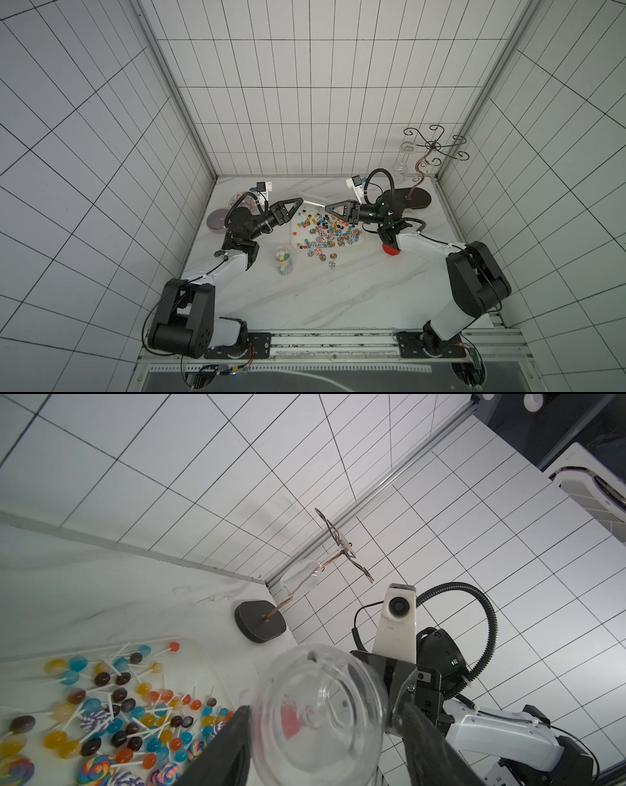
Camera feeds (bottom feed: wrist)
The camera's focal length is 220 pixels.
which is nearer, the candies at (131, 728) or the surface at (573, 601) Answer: The candies at (131, 728).
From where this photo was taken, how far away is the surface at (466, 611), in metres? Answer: ~0.700 m.
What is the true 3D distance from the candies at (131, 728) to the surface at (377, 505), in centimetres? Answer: ~83.5 cm.
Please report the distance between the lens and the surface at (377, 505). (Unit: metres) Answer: ~0.819 m.
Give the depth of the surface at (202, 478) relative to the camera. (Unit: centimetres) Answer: ~42.0 cm.
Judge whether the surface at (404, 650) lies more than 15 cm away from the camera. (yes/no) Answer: Yes.
